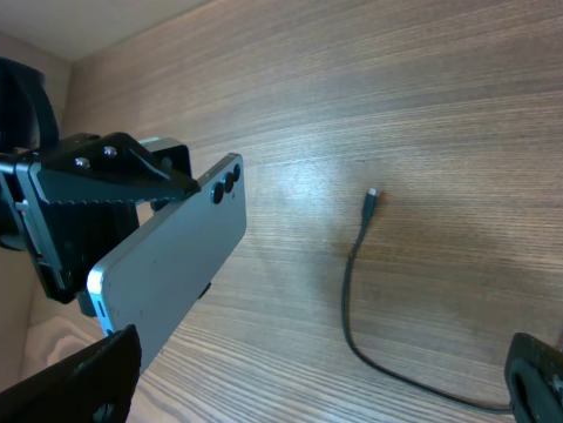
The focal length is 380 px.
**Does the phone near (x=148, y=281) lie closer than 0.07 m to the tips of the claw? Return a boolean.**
false

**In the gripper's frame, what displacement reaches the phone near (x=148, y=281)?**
left by 0.087 m, down by 0.039 m, forward by 0.084 m

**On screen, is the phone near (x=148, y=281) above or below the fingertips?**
above

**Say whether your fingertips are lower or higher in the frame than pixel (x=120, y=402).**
higher

